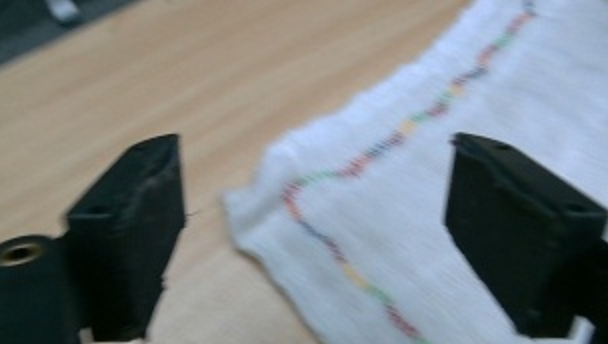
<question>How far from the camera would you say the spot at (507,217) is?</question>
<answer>~8.4 cm</answer>
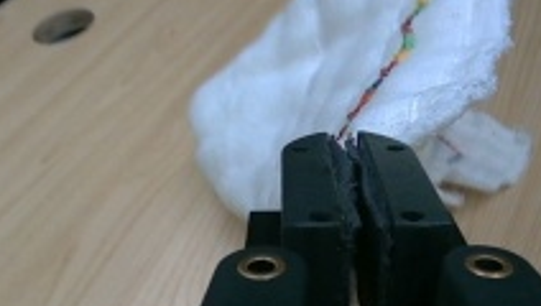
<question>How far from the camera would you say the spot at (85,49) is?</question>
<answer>~42.1 cm</answer>
